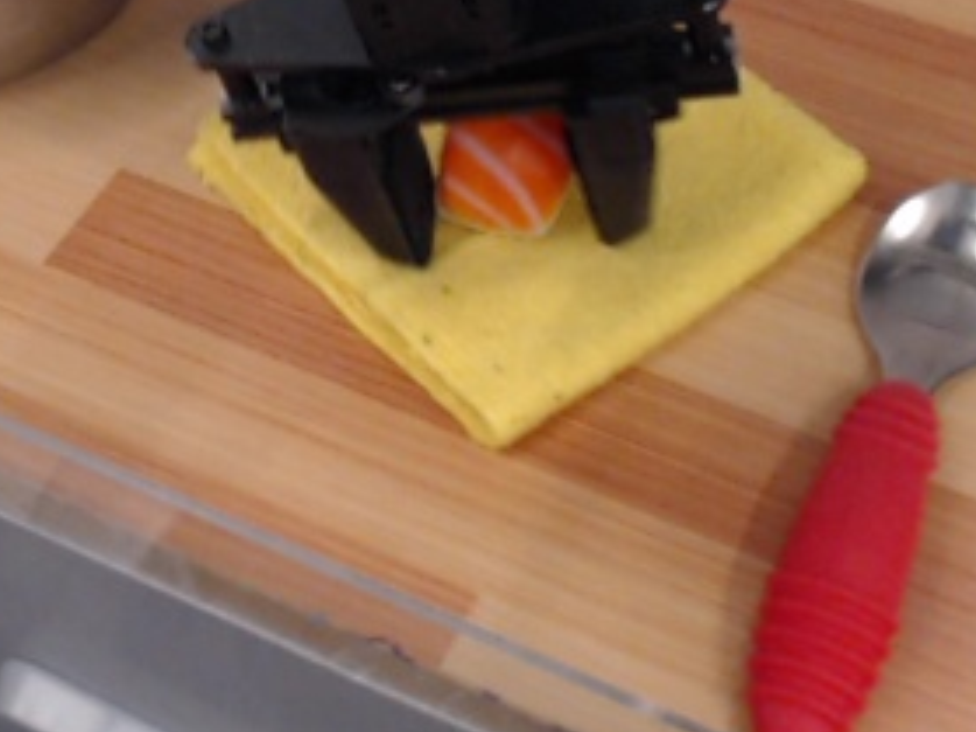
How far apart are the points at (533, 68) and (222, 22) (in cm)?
6.0
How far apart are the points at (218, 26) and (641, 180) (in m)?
0.087
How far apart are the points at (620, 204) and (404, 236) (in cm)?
4.6
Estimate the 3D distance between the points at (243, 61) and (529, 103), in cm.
5.6
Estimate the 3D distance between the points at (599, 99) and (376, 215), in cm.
5.9
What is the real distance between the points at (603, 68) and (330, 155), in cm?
5.6
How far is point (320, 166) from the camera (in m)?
0.414
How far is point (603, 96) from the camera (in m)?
0.394
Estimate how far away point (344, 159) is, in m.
0.412
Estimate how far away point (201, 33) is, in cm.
40.8
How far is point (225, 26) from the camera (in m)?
0.408
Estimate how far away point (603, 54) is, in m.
0.396
